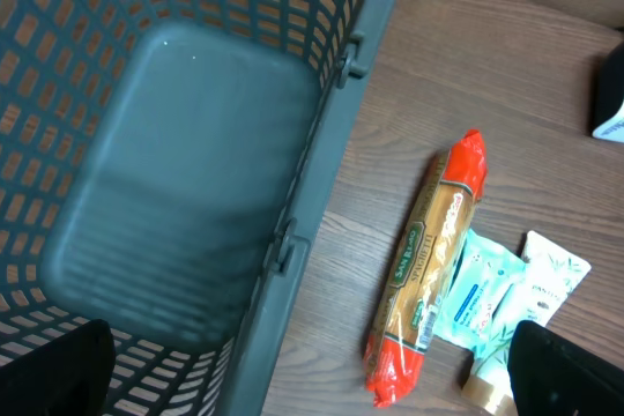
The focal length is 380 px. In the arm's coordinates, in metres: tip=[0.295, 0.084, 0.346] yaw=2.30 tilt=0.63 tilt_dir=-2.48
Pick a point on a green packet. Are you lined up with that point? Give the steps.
Green packet: at (490, 269)
Where the gripper would land, going straight down: (289, 290)
Error right in the picture ≈ 0.227 m
Error up in the picture ≈ 0.025 m
Picture right, in the arm's axes = (cos(yaw), sin(yaw)) = (cos(2.30), sin(2.30)) = (-0.666, 0.746)
Picture up, in the arm's axes = (-sin(yaw), cos(yaw)) = (-0.746, -0.666)
Move = error right × picture right + error up × picture up = 0.227 × (-0.666, 0.746) + 0.025 × (-0.746, -0.666) = (-0.170, 0.153) m
Goal = tip + move = (0.295, 0.084) + (-0.170, 0.153) = (0.125, 0.237) m
Distance to move = √((-0.170)² + 0.153²) = 0.229 m
Lined up (within 0.02 m)? 0.229 ≥ 0.02, so no
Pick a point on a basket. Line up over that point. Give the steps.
Basket: at (146, 119)
Where the gripper would land, going straight down: (289, 290)
Error right in the picture ≈ -0.173 m
Error up in the picture ≈ 0.196 m
Picture right, in the arm's axes = (cos(yaw), sin(yaw)) = (cos(2.30), sin(2.30)) = (-0.666, 0.746)
Picture up, in the arm's axes = (-sin(yaw), cos(yaw)) = (-0.746, -0.666)
Move = error right × picture right + error up × picture up = -0.173 × (-0.666, 0.746) + 0.196 × (-0.746, -0.666) = (-0.031, -0.260) m
Goal = tip + move = (0.295, 0.084) + (-0.031, -0.260) = (0.264, -0.176) m
Distance to move = √((-0.031)² + (-0.260)²) = 0.262 m
Lined up before the move (within 0.02 m)? 0.262 ≥ 0.02, so no
